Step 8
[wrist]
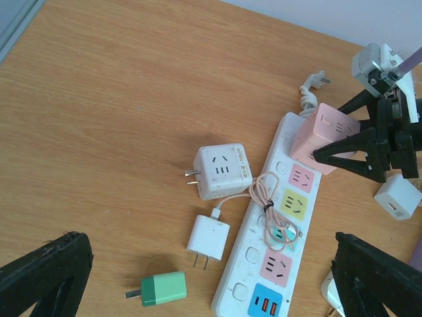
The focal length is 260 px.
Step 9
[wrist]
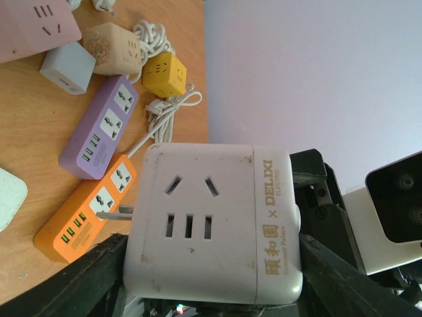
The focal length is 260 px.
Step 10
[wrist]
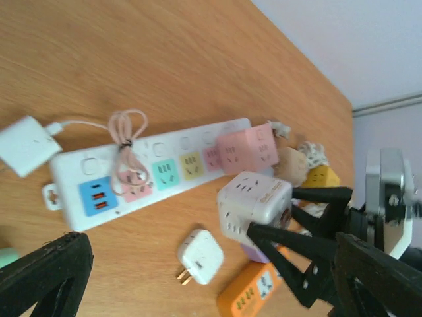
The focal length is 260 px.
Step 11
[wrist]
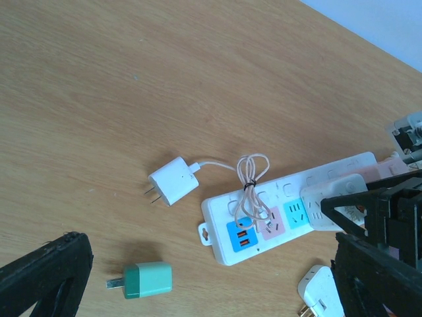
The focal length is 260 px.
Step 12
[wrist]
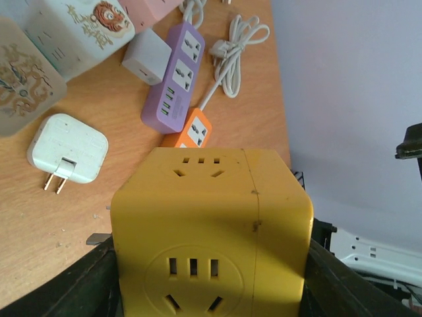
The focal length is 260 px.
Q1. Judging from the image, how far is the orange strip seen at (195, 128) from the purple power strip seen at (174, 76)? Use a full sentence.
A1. Going straight from the orange strip seen at (195, 128) to the purple power strip seen at (174, 76) covers 7.7 centimeters.

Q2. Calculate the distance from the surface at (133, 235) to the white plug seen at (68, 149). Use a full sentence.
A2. A string stretched from the surface at (133, 235) to the white plug seen at (68, 149) would measure 21.2 centimeters.

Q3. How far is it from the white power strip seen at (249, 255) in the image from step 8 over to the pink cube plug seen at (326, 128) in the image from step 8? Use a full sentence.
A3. A string stretched from the white power strip seen at (249, 255) in the image from step 8 to the pink cube plug seen at (326, 128) in the image from step 8 would measure 17.5 centimeters.

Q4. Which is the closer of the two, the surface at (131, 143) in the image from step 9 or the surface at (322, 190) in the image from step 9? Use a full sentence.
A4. Of the surface at (131, 143) in the image from step 9 and the surface at (322, 190) in the image from step 9, the lower depth value goes to the surface at (322, 190) in the image from step 9.

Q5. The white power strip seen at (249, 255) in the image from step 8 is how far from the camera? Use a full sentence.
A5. The camera sees the white power strip seen at (249, 255) in the image from step 8 at a depth of 29.9 centimeters.

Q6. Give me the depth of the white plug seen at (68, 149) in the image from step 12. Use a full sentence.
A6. The z-distance from the camera to the white plug seen at (68, 149) in the image from step 12 is 24.7 centimeters.

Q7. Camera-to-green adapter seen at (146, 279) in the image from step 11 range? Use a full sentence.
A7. Seen from the camera, the green adapter seen at (146, 279) in the image from step 11 lies at a depth of 24.2 centimeters.

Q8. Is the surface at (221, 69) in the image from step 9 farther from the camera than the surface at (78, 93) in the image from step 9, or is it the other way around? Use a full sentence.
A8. Of the surface at (221, 69) in the image from step 9 and the surface at (78, 93) in the image from step 9, the more distant from the viewpoint is the surface at (221, 69) in the image from step 9.

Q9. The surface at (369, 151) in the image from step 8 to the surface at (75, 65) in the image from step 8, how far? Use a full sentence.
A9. The estimated distance from the surface at (75, 65) in the image from step 8 to the surface at (369, 151) in the image from step 8 is 41.3 centimeters.

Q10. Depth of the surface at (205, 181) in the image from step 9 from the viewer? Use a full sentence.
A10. From where the picture was taken, the surface at (205, 181) in the image from step 9 is about 9.5 centimeters away.

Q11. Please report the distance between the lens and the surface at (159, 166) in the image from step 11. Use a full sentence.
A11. The distance between the lens and the surface at (159, 166) in the image from step 11 is 31.8 centimeters.

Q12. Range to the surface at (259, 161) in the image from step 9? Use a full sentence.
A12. The camera depth at the surface at (259, 161) in the image from step 9 is 9.8 centimeters.

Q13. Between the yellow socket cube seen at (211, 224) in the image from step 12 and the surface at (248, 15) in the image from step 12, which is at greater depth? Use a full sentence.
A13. Of the yellow socket cube seen at (211, 224) in the image from step 12 and the surface at (248, 15) in the image from step 12, the one sitting further away is the surface at (248, 15) in the image from step 12.

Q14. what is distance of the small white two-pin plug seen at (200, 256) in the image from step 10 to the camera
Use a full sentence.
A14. Along the camera's viewing axis, the small white two-pin plug seen at (200, 256) in the image from step 10 is 35.3 centimeters out.

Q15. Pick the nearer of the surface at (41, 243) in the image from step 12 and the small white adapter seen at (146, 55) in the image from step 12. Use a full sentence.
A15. When the surface at (41, 243) in the image from step 12 and the small white adapter seen at (146, 55) in the image from step 12 are compared by distance to the camera, the closer is the surface at (41, 243) in the image from step 12.

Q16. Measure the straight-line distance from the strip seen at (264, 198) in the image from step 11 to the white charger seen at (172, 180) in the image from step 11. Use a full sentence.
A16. The distance separating the strip seen at (264, 198) in the image from step 11 and the white charger seen at (172, 180) in the image from step 11 is roughly 11.5 centimeters.

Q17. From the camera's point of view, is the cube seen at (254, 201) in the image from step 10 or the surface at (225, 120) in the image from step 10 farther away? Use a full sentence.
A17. Comparing how far the surface at (225, 120) in the image from step 10 and the cube seen at (254, 201) in the image from step 10 are from the camera, the farther is the surface at (225, 120) in the image from step 10.

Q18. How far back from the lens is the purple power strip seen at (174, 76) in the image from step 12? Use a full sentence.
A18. In camera coordinates, the purple power strip seen at (174, 76) in the image from step 12 has a depth of 34.1 centimeters.

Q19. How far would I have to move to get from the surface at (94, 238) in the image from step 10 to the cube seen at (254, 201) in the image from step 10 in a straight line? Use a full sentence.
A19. Measured in 3D, the distance from the surface at (94, 238) in the image from step 10 to the cube seen at (254, 201) in the image from step 10 is 18.0 centimeters.

